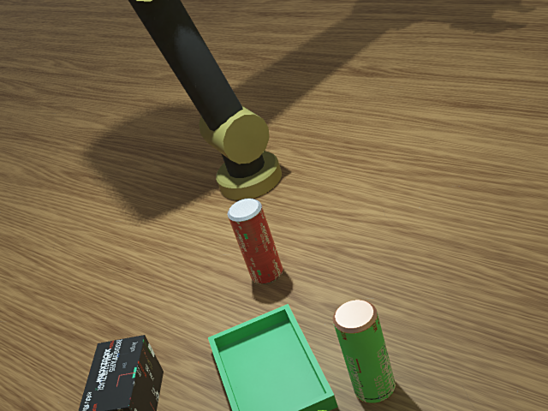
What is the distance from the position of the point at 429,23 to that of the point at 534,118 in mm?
525

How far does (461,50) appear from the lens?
1.62m

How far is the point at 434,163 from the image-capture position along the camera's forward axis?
130.7 cm

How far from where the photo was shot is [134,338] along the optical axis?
40.41 inches

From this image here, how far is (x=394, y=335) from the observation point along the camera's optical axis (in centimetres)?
101.1

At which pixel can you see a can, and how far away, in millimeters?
(364, 351), 871 millimeters

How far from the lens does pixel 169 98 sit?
1.82 m

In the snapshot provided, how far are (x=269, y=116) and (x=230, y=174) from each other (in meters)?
0.28

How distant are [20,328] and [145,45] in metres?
1.13

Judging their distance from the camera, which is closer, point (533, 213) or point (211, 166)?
point (533, 213)

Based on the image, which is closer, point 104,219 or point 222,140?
point 222,140

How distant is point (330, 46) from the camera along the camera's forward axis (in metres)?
1.82

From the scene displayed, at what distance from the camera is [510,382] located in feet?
2.96

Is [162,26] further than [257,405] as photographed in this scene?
Yes

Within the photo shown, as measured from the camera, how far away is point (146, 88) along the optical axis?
6.249 feet

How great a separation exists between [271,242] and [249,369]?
202mm

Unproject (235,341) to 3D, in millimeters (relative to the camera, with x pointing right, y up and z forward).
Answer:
(-56, -196, 1078)

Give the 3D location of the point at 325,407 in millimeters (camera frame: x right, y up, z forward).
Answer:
(65, -252, 933)
